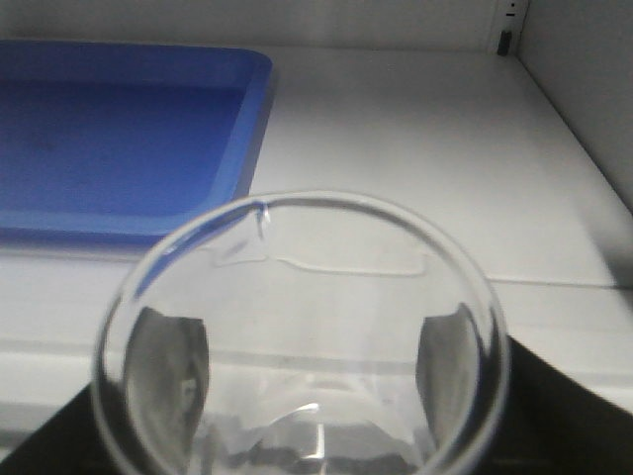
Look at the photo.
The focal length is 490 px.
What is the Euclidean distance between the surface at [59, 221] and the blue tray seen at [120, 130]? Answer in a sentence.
The estimated distance from the blue tray seen at [120, 130] to the surface at [59, 221] is 15.1cm.
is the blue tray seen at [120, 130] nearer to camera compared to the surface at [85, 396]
no
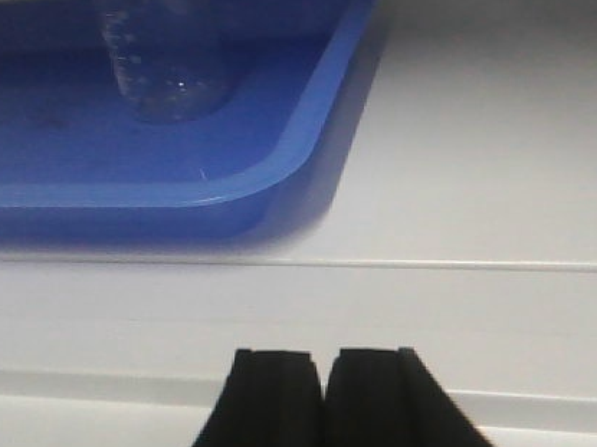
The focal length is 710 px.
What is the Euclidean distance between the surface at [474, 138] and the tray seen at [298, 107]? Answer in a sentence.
The estimated distance from the tray seen at [298, 107] to the surface at [474, 138] is 8.1cm.
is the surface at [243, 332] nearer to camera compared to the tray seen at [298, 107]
yes
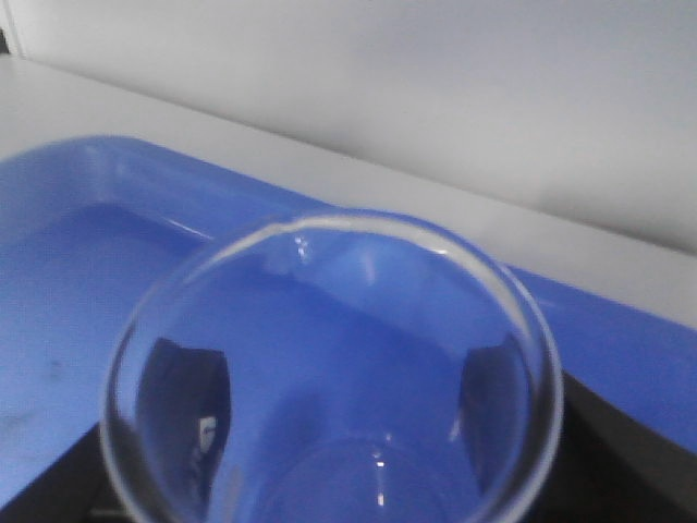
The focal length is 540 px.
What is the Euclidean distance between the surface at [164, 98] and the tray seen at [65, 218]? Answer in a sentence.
The estimated distance from the tray seen at [65, 218] to the surface at [164, 98] is 15.2cm.
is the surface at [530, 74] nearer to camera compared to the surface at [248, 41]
yes
